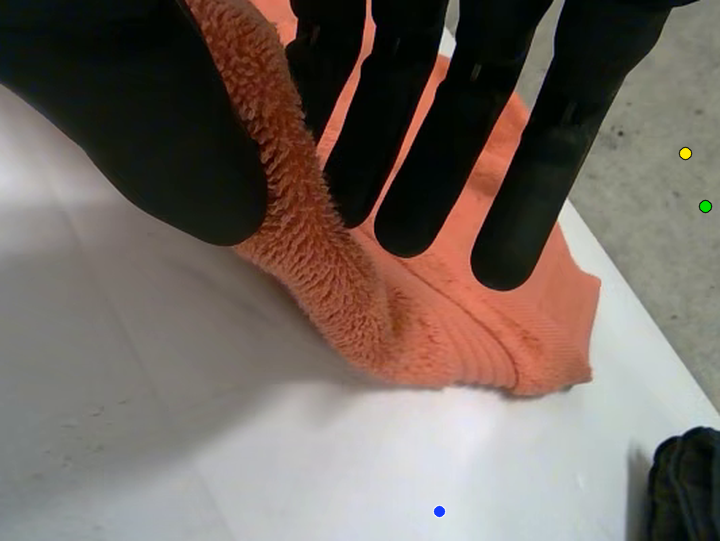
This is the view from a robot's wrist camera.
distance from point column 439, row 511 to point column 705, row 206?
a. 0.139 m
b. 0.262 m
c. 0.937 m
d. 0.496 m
d
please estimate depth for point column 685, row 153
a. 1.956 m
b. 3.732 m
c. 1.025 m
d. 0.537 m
d
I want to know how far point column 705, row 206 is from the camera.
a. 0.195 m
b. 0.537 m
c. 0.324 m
b
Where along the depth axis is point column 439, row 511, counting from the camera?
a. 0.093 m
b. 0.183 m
b
